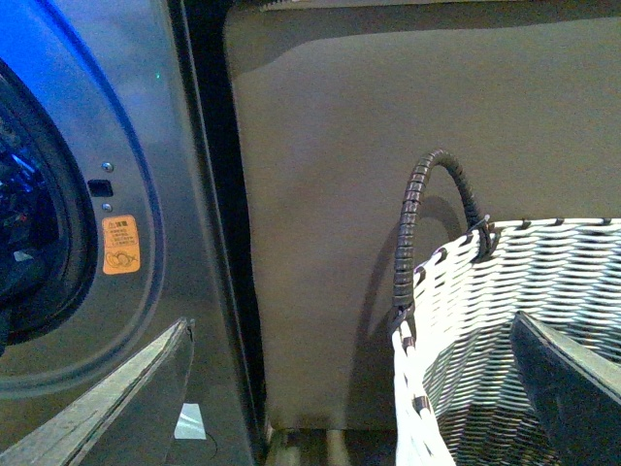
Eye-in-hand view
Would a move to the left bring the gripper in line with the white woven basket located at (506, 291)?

no

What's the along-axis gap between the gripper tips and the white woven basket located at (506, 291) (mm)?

around 219 mm

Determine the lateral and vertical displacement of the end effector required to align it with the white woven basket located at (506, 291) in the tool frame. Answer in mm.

right by 179 mm; down by 161 mm

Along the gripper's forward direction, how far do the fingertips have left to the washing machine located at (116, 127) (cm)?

around 22 cm

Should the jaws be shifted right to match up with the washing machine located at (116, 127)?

no

